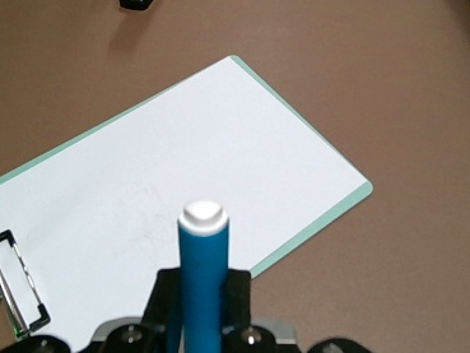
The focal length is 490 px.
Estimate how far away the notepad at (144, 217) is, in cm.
42.9
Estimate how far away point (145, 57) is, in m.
0.563
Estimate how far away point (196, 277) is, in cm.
15.4
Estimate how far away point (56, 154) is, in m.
0.480
